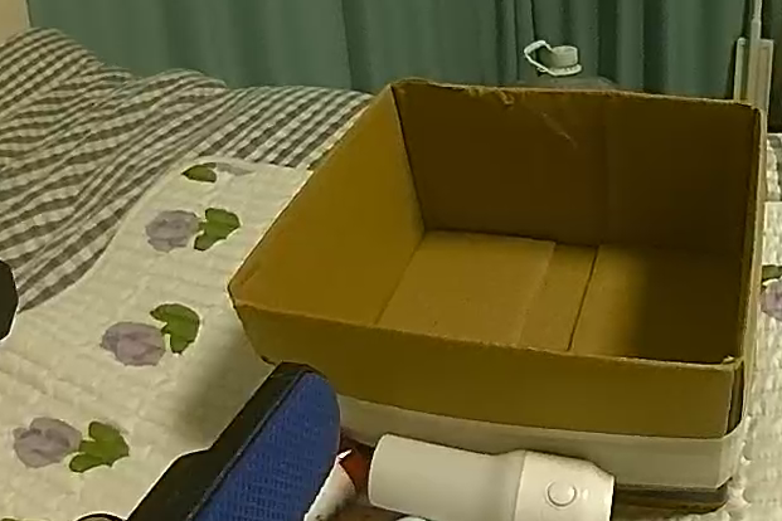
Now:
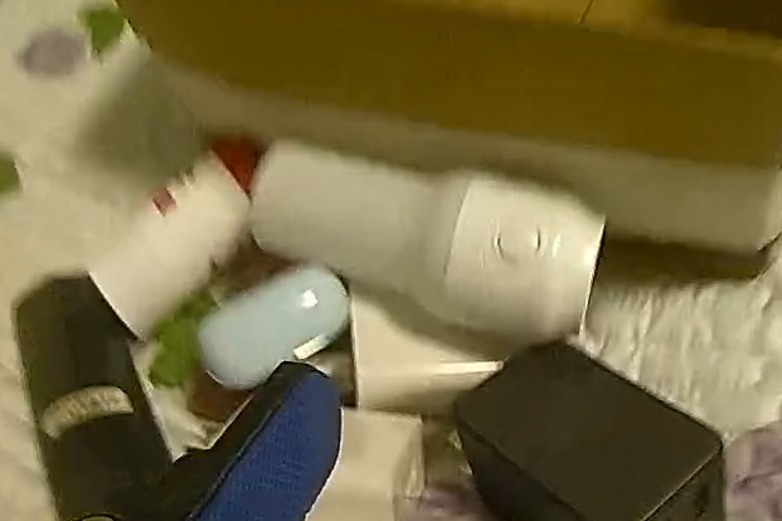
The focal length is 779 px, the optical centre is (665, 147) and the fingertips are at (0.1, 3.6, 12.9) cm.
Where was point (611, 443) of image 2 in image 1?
out of view
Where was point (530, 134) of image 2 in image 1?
[554, 426]
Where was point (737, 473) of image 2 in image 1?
out of view
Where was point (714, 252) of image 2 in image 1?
[687, 494]
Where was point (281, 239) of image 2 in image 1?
[389, 501]
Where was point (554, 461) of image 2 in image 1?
out of view
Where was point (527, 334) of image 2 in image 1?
out of view
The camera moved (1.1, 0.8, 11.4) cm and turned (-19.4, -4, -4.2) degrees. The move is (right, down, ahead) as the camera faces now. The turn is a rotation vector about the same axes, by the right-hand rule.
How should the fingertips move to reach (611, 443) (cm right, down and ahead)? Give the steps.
Same point in image 1: out of view, so can't triangulate
Depth ≈ 17.3 cm
Right of the camera ≈ -1.3 cm
Down from the camera ≈ 6.9 cm
From the fingertips = (right, down, depth) - fingertips = (-1.3, 6.9, 17.3) - (0.1, 3.6, 12.9) = (-1.4, 3.3, 4.4) cm
Between the fingers? no
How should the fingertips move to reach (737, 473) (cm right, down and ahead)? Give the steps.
Same point in image 1: out of view, so can't triangulate
Depth ≈ 19.5 cm
Right of the camera ≈ 1.9 cm
Down from the camera ≈ 8.7 cm
From the fingertips = (right, down, depth) - fingertips = (1.9, 8.7, 19.5) - (0.1, 3.6, 12.9) = (1.8, 5.1, 6.6) cm
Between the fingers? no
